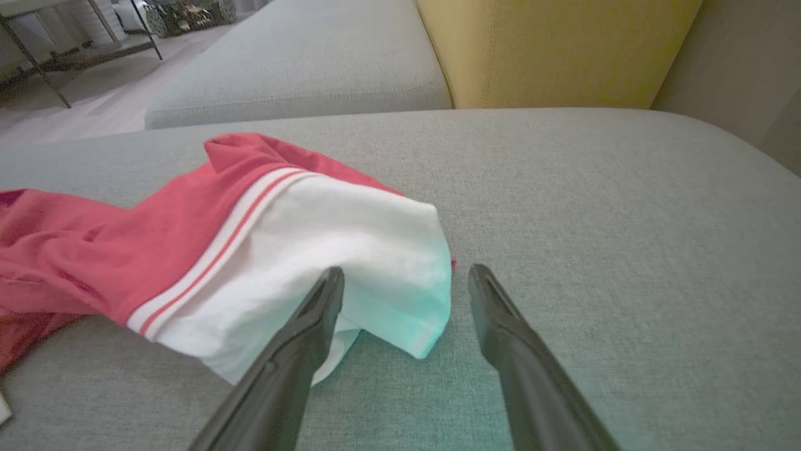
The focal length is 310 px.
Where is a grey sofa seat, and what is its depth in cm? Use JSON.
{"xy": [321, 57], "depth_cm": 55.3}
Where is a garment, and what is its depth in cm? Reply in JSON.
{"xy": [196, 265], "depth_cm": 13.8}
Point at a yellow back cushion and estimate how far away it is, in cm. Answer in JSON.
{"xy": [529, 52], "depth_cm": 42.0}
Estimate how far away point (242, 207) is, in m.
0.14
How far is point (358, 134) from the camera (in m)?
0.31
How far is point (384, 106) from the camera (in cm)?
51.5
